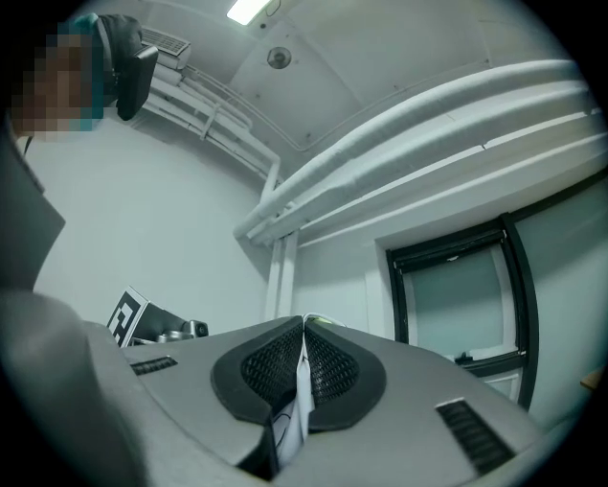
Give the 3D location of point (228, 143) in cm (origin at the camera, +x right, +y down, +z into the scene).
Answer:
(-76.6, -101.4, 119.6)

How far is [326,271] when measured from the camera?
1.08m

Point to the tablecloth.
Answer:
(294, 401)

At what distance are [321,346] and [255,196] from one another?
6.029 ft

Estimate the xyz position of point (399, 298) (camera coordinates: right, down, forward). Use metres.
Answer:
(0.664, 0.383, 0.862)

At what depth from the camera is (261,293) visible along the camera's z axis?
1.40 m

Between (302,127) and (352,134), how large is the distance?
1446 millimetres

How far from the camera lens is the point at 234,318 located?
111.6cm

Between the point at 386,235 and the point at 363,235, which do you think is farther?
the point at 363,235

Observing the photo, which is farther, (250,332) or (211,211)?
(211,211)

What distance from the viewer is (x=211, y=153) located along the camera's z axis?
1.34 m

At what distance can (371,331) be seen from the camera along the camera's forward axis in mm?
691

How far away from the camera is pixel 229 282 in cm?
119.5

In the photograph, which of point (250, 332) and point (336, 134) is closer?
point (250, 332)

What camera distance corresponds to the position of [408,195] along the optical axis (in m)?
0.79

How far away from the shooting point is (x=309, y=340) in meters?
0.09

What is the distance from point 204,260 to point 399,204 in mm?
1543

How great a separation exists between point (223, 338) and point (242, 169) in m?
2.01
